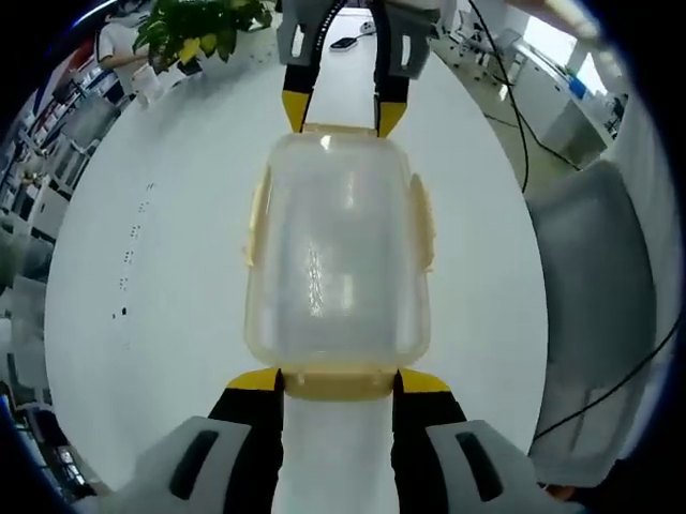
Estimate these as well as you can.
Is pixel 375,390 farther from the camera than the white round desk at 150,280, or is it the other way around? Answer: The white round desk at 150,280
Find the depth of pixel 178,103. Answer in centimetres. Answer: 36.7 cm
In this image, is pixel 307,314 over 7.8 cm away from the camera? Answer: Yes
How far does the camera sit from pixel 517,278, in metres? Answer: 0.224 m
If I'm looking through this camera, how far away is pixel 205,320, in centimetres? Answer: 21.6 cm
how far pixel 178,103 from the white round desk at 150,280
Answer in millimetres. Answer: 498 mm
